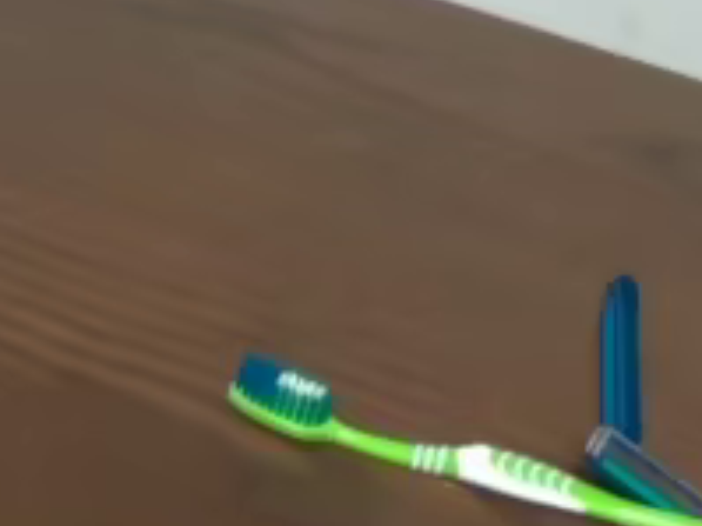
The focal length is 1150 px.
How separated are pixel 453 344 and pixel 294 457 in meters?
0.076

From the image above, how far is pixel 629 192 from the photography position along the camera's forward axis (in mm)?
482

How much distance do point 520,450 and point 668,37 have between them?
0.319 metres

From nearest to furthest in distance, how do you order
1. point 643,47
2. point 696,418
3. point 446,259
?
1. point 696,418
2. point 446,259
3. point 643,47

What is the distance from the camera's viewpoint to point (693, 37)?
58.1 cm

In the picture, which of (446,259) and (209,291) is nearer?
(209,291)

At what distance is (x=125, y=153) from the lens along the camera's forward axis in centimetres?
45.2

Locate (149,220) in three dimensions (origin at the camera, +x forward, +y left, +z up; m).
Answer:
(0.417, 0.067, 0.015)

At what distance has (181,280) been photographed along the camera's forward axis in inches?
15.50

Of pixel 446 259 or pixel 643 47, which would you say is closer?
pixel 446 259

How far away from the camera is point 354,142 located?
18.95 inches

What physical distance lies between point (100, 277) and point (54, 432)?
0.233ft

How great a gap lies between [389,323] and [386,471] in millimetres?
68

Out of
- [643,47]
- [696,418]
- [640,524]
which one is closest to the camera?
[640,524]

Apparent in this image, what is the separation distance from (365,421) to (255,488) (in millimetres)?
42

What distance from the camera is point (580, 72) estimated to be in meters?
0.571

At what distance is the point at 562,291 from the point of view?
41.7 cm

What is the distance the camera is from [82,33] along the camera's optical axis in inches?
20.59

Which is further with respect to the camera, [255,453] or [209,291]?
[209,291]

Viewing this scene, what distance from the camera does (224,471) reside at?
0.326 metres

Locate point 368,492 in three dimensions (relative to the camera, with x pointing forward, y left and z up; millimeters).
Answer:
(325, -6, -64)

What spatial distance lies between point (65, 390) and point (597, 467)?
154 mm

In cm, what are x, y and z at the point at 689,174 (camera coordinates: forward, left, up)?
(50.2, -15.3, 4.0)
